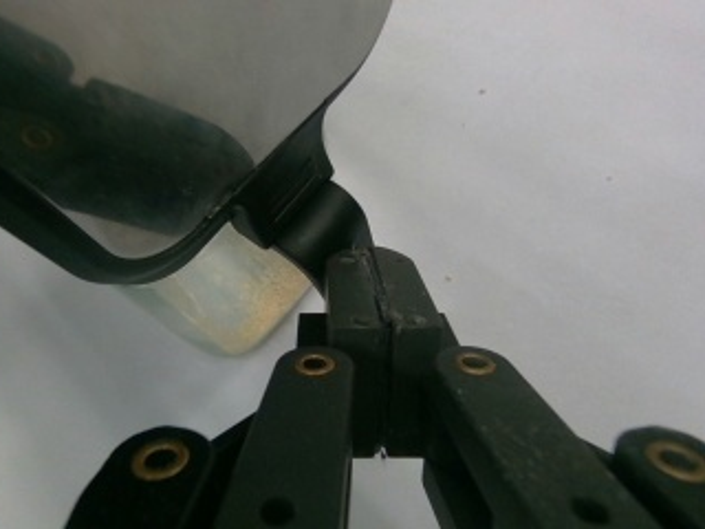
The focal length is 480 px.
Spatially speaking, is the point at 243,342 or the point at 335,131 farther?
the point at 335,131

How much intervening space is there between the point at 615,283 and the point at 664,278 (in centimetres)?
1.5

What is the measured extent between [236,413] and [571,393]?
10.4cm

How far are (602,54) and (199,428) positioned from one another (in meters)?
0.214

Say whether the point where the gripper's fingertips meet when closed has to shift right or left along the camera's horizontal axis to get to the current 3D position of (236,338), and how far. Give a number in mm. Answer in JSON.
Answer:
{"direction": "left", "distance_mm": 43}

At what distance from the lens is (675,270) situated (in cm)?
15.8

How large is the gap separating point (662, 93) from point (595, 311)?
0.321 feet

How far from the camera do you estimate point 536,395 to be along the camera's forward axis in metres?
0.066

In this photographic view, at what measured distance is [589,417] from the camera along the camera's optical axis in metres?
0.142

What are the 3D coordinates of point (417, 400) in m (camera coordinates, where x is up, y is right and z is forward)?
(-0.022, 0.010, 0.078)

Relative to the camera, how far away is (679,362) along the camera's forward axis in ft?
0.478

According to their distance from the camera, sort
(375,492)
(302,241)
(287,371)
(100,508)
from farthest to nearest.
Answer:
1. (375,492)
2. (302,241)
3. (287,371)
4. (100,508)

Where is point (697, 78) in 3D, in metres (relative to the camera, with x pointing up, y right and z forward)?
(0.072, 0.133, 0.191)

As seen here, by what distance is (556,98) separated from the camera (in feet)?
0.642

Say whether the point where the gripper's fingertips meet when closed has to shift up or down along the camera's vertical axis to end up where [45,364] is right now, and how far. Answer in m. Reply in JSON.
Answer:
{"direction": "down", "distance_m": 0.031}

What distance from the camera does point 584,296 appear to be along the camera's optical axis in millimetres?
158

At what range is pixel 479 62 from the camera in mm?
210

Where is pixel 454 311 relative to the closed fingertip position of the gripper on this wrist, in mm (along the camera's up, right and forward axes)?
(-9, 31, 49)

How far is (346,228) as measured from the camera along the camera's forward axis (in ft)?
0.318

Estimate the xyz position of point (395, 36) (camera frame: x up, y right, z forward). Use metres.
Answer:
(0.107, 0.020, 0.224)

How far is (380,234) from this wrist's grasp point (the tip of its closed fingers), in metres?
0.068

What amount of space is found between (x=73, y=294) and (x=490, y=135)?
0.176m

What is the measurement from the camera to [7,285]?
189mm

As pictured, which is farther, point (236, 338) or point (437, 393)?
point (236, 338)

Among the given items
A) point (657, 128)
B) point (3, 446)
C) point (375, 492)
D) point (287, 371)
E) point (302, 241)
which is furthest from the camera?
point (657, 128)

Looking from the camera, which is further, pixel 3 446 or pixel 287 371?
pixel 3 446

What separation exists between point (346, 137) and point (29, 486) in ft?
0.561
